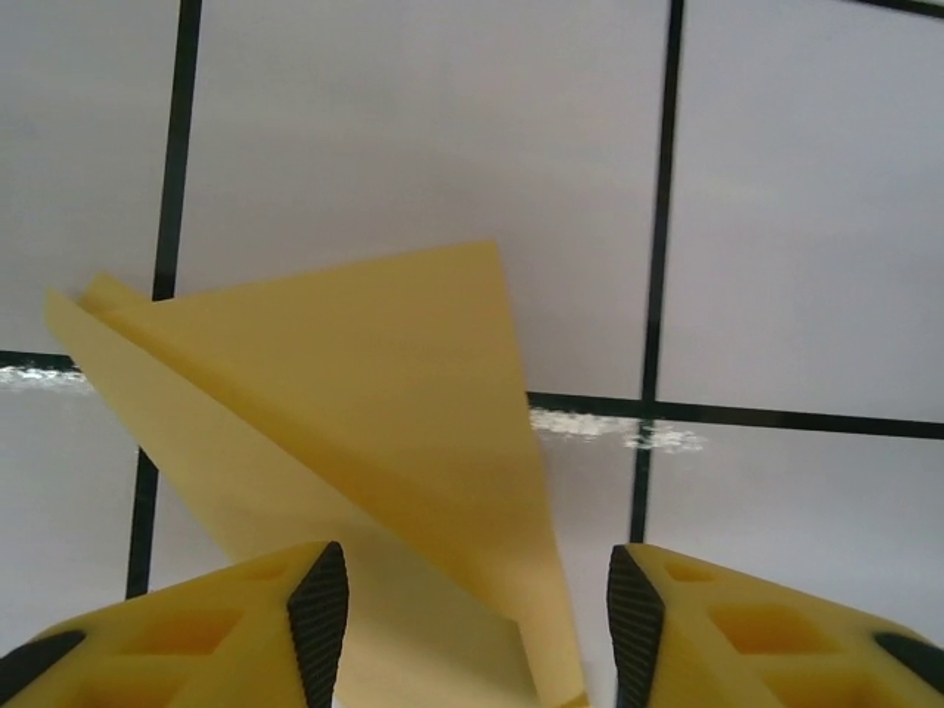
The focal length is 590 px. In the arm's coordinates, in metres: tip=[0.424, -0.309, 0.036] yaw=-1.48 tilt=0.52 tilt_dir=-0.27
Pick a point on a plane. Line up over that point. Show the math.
Plane: pixel (385, 428)
Where the gripper would land: (451, 527)
Error right in the picture ≈ -0.013 m
Error up in the picture ≈ 0.020 m
Picture right, in the arm's axes = (cos(yaw), sin(yaw)) = (cos(-1.48), sin(-1.48)) = (0.091, -0.996)
Picture up, in the arm's axes = (-sin(yaw), cos(yaw)) = (0.996, 0.091)
Move = error right × picture right + error up × picture up = -0.013 × (0.091, -0.996) + 0.020 × (0.996, 0.091) = (0.019, 0.015) m
New position = tip + move = (0.424, -0.309) + (0.019, 0.015) = (0.443, -0.294) m
Distance to move = √(0.019² + 0.015²) = 0.024 m
Lined up before moving (within 0.02 m)? 0.024 ≥ 0.02, so no
